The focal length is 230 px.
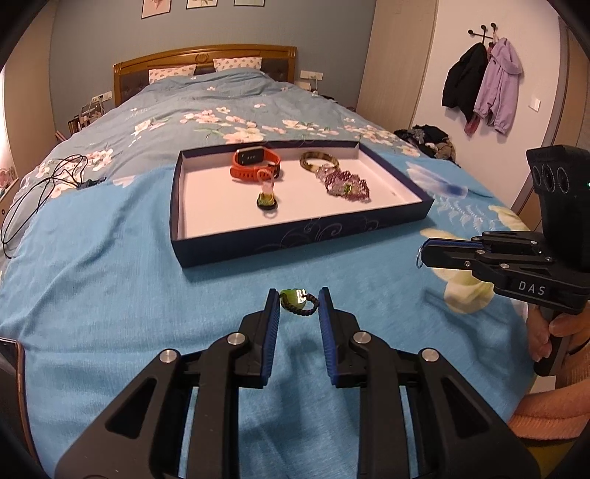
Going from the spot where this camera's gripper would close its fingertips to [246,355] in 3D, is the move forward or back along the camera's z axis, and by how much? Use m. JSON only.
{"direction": "back", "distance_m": 0.056}

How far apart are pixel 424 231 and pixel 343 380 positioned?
0.803ft

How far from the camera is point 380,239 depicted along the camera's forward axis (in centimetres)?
23.3

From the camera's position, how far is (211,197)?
249 mm

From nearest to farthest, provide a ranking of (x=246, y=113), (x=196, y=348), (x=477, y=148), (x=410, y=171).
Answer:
(x=196, y=348) < (x=410, y=171) < (x=246, y=113) < (x=477, y=148)

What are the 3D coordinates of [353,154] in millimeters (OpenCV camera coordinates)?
(99, -149, 380)

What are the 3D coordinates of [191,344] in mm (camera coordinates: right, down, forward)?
(-71, 72, 129)

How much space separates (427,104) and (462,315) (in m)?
2.06

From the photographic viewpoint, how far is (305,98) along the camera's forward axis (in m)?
1.25

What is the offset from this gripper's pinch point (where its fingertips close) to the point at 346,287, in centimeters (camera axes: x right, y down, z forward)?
(4.1, 0.7, 5.3)

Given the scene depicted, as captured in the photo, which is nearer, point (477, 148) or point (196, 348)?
point (196, 348)

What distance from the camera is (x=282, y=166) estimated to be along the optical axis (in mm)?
324

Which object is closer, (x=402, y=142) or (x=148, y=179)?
(x=148, y=179)

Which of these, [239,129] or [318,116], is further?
[318,116]

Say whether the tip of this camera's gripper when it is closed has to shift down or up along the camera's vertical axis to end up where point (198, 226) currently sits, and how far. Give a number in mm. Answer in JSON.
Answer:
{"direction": "up", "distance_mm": 45}

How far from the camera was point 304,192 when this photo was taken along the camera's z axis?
27.7cm

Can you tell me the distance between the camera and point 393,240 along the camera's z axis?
235 mm

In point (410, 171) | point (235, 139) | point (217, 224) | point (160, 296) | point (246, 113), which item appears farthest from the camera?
point (246, 113)

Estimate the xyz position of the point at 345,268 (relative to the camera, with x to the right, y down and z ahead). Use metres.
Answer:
(0.043, 0.028, 0.199)

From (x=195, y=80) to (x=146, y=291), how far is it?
1937mm

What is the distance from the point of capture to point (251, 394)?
112 millimetres

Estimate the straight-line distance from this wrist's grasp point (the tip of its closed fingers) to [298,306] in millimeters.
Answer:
7

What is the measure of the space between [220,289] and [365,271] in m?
0.12

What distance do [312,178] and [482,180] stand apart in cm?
164.7

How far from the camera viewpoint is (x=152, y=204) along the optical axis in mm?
226

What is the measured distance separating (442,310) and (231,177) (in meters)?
0.29

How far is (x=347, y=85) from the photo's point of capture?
2181 mm
